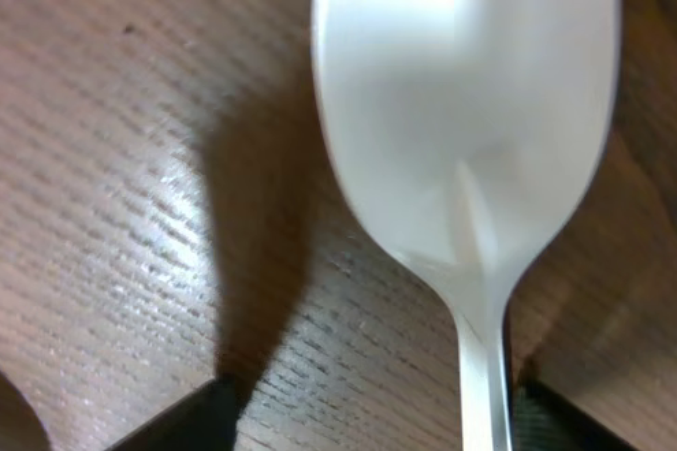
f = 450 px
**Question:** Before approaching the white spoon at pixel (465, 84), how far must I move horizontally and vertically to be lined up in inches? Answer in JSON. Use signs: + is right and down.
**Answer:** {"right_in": 0.6, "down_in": -2.6}

